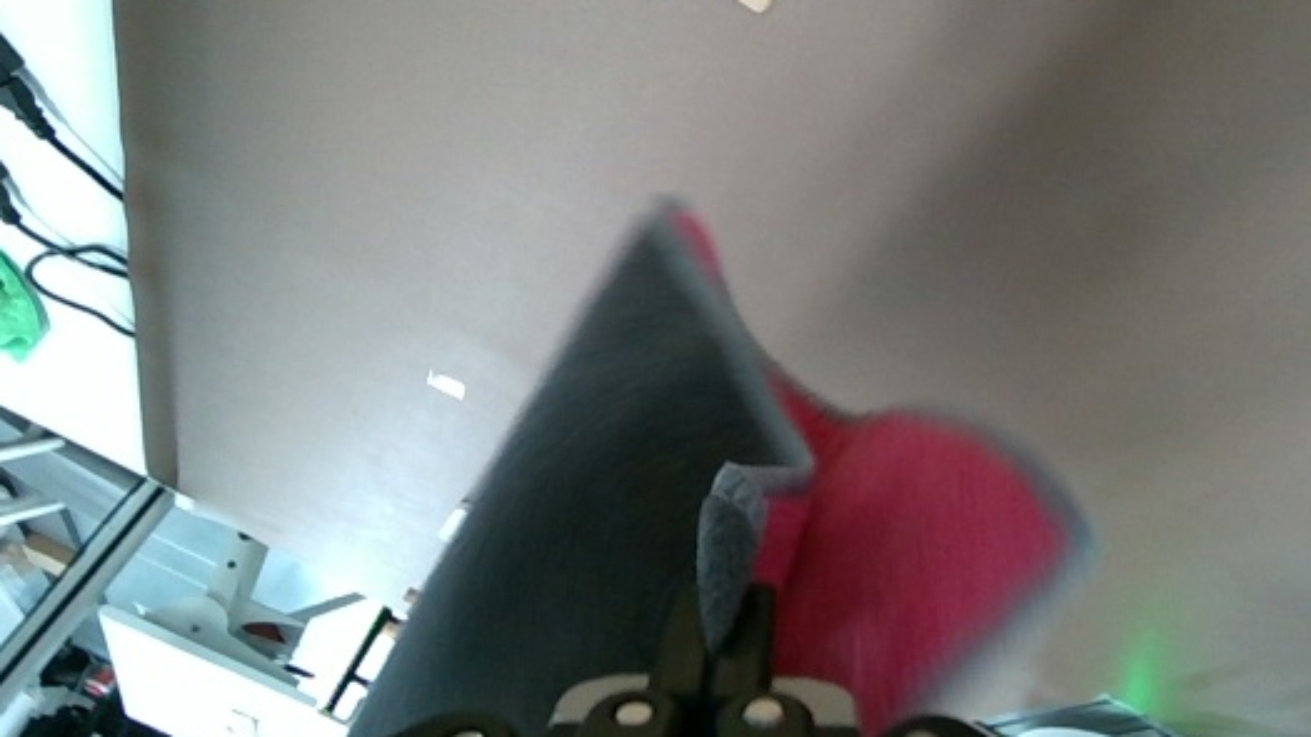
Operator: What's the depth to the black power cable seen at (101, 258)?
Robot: 0.838 metres
